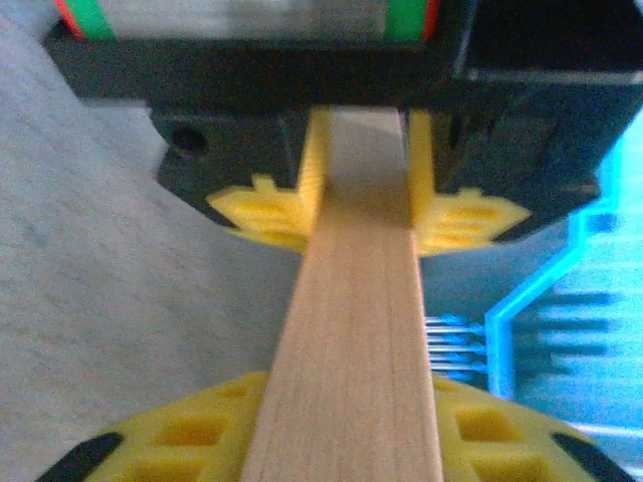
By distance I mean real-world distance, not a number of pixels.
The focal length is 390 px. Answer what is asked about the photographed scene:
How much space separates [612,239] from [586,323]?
0.427 ft

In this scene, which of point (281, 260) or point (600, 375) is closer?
point (281, 260)

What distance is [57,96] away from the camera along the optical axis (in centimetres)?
13.6

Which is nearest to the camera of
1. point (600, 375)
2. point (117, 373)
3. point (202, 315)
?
point (117, 373)

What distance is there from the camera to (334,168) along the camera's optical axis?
10.7 centimetres

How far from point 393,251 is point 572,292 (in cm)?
56.8

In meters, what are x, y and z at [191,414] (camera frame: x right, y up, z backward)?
(-0.024, -0.031, -0.071)

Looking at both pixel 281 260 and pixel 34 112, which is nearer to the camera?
pixel 34 112

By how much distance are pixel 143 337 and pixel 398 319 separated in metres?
0.13

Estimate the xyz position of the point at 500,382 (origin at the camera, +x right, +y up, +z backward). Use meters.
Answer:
(0.288, -0.222, -0.632)

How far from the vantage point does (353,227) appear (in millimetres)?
89

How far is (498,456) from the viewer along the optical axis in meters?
0.06

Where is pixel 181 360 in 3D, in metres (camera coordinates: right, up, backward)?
(-0.067, -0.055, -0.185)

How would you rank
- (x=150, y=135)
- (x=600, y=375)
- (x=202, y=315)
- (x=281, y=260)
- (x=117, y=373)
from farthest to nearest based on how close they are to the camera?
(x=600, y=375)
(x=281, y=260)
(x=202, y=315)
(x=150, y=135)
(x=117, y=373)

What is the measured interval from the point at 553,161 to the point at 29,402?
15.4 centimetres

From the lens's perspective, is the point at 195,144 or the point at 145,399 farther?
the point at 145,399

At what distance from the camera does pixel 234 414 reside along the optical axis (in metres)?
0.07

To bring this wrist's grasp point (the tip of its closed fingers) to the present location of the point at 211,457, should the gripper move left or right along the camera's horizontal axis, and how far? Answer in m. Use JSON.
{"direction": "left", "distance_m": 0.018}

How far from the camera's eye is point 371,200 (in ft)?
0.32

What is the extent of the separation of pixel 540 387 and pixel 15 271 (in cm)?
69.2

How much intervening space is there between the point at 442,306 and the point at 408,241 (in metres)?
0.56

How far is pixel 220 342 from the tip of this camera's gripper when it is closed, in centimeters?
13.4

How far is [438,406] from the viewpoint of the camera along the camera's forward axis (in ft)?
0.23

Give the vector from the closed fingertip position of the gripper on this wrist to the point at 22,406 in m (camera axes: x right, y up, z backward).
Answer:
(-0.094, -0.015, -0.027)

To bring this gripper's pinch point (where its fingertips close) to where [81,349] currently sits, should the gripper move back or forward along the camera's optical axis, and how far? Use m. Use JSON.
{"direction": "forward", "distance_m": 0.046}

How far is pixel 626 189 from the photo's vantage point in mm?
470

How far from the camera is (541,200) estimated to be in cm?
6.2
